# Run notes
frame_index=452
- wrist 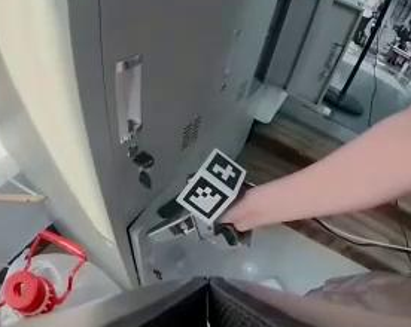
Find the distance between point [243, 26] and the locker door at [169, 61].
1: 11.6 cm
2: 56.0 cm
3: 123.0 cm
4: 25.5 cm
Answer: 4
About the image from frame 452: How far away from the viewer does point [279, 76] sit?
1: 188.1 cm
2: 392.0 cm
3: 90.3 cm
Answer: 3
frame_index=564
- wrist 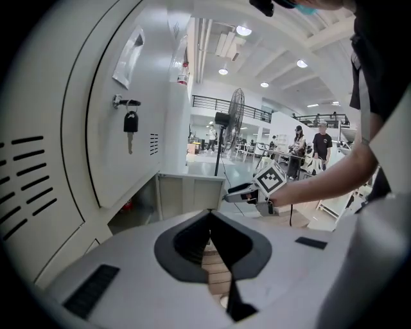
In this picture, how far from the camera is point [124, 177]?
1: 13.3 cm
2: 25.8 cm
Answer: 1
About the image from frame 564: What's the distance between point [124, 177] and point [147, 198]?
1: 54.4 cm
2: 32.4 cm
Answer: 2
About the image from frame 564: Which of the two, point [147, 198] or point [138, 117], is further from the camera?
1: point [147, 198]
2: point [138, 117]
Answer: 1
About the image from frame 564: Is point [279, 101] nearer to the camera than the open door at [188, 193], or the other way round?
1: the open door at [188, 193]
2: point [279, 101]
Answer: 1
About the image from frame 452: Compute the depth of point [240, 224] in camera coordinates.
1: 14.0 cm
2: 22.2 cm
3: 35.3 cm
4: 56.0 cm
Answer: 3
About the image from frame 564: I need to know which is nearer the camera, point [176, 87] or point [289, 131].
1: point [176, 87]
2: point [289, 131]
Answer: 1
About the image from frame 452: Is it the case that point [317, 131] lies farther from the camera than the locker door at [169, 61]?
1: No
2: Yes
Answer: 2
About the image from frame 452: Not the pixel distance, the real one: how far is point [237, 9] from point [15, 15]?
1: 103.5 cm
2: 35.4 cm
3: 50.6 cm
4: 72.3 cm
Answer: 2
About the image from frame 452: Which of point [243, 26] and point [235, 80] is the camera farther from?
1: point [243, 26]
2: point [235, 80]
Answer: 2
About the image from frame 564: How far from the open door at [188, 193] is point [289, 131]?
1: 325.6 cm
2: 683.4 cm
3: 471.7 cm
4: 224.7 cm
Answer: 2
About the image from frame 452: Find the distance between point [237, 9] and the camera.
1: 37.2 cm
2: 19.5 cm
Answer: 1
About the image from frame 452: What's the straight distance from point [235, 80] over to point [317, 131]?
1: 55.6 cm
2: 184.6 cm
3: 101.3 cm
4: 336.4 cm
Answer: 3
